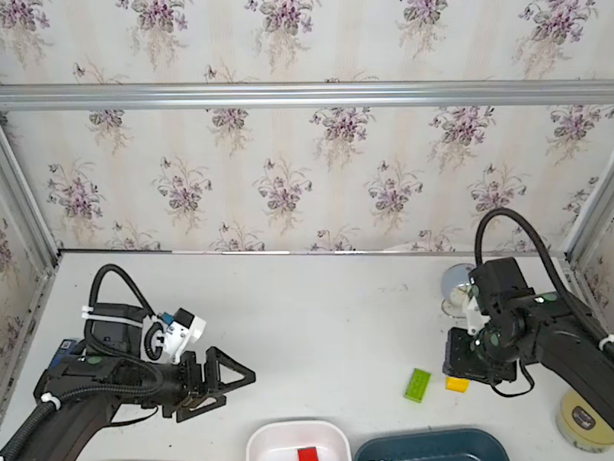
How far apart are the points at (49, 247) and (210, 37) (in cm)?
58.1
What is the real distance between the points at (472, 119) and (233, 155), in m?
0.475
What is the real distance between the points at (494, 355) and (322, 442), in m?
0.319
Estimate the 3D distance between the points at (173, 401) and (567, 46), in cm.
88.5
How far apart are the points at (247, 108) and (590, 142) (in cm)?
67.4
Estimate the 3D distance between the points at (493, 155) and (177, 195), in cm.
66.2
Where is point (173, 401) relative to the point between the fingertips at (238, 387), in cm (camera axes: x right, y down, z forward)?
-7.9, 0.9, -7.3
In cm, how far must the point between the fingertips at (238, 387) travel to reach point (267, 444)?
13.8
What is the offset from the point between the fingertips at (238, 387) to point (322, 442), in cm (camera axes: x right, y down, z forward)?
12.8, 10.2, 9.1
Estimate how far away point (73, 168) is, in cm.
114.6
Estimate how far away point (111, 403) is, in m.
0.621
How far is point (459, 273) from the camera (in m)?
1.093
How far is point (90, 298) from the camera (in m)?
0.706
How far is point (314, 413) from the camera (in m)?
0.990
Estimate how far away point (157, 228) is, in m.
1.236
